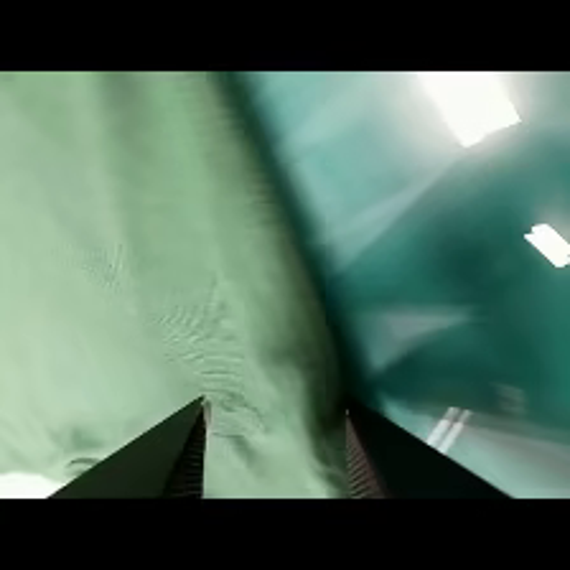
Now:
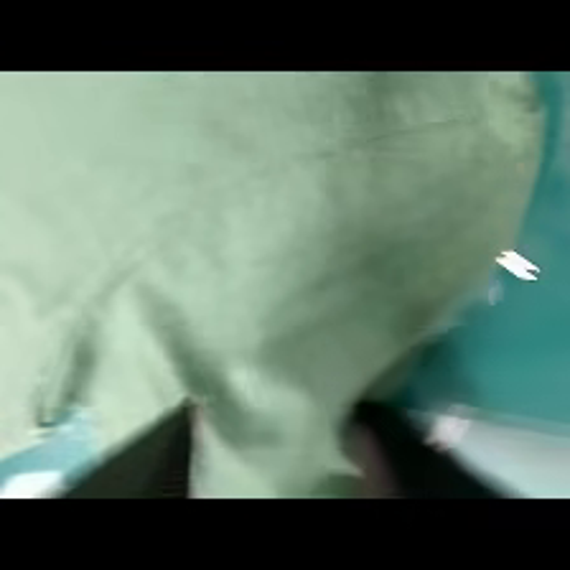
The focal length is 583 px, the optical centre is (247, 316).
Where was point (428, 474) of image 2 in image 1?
on the gripper
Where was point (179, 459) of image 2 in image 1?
on the gripper
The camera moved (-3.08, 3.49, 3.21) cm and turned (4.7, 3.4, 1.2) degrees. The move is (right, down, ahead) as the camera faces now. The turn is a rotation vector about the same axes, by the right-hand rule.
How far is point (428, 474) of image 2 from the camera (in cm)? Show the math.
Match in image 1: it moves with the camera, so can't triangulate
Depth by eye ≈ 13.5 cm
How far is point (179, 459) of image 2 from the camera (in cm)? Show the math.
Match in image 1: it moves with the camera, so can't triangulate
Depth by eye ≈ 16.8 cm
